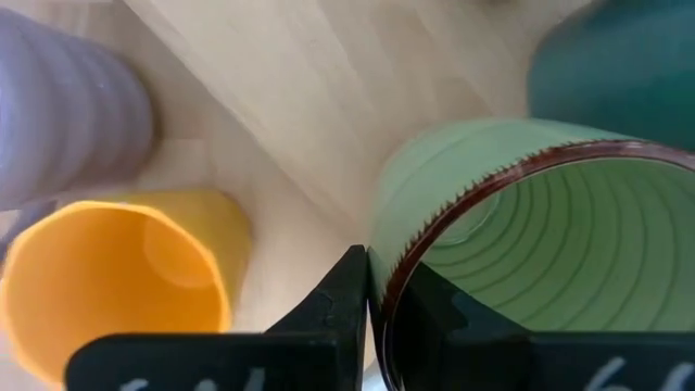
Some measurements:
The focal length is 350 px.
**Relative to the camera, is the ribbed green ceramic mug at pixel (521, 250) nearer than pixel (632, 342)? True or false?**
False.

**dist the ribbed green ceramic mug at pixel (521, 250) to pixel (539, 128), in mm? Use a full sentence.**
The estimated distance from pixel (539, 128) to the ribbed green ceramic mug at pixel (521, 250) is 64 mm.

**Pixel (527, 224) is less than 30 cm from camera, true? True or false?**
True.

